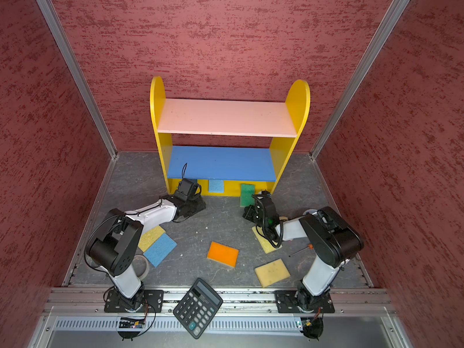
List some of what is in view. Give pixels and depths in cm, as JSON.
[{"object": "orange sponge", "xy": [221, 253], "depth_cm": 85.7}, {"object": "aluminium front rail", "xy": [234, 302], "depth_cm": 76.4}, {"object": "yellow sponge", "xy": [269, 274], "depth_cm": 80.5}, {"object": "black calculator", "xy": [195, 311], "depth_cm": 71.4}, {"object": "clear tape roll", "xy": [148, 266], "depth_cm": 81.7}]
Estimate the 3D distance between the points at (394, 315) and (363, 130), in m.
0.701
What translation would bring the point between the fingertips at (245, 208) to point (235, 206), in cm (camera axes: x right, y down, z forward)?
-4.7, -0.4, 1.0
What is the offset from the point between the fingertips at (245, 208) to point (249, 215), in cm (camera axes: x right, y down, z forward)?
-0.3, 1.4, -10.6
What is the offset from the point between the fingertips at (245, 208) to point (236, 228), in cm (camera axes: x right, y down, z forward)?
-5.0, 8.1, -6.0
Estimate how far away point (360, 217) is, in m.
0.906
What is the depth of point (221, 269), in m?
0.825
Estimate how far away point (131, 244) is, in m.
0.475
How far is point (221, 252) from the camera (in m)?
0.861
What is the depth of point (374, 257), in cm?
83.2
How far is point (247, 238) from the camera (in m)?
0.912
